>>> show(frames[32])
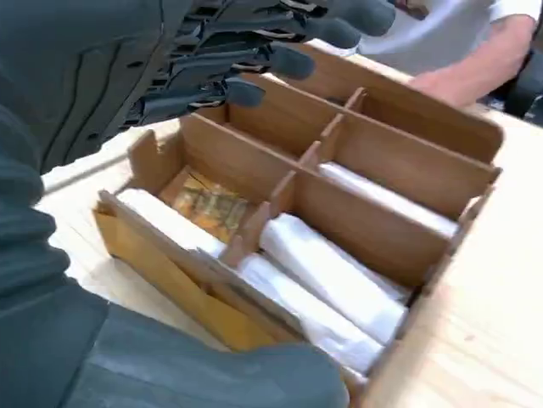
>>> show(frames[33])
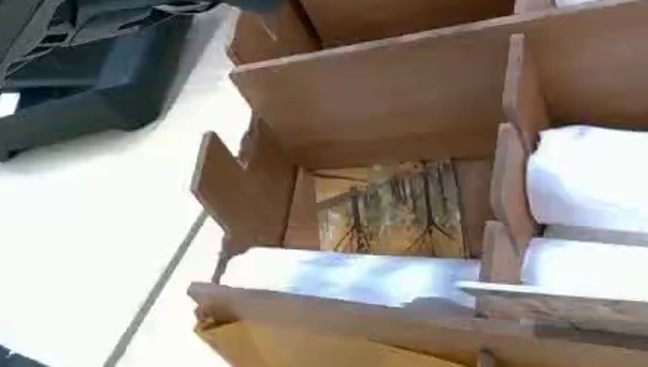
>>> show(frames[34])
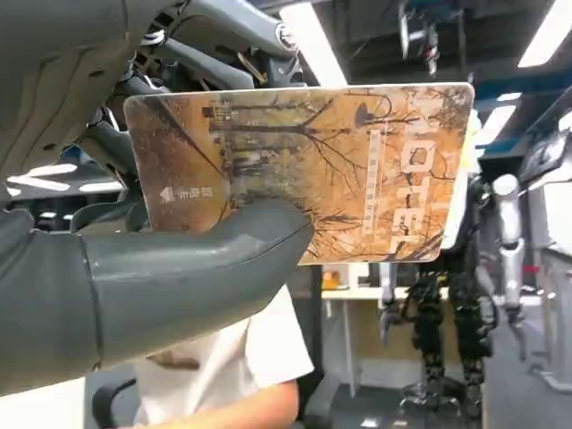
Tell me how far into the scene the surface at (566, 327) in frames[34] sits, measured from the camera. Roughly 108.0 in.
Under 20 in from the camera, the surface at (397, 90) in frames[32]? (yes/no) yes
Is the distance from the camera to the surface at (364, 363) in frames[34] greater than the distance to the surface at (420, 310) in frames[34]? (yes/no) yes
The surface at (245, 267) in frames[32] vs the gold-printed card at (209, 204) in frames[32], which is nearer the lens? The surface at (245, 267) in frames[32] sits closer.
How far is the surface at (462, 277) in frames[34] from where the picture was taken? The depth is 70.4 in.
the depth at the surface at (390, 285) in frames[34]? I'd estimate 79.5 in.
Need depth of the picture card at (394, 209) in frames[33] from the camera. Depth: 8.4 in.
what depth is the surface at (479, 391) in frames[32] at Roughly 9.0 in from the viewpoint.
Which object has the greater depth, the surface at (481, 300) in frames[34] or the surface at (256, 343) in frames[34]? The surface at (481, 300) in frames[34] lies farther out.
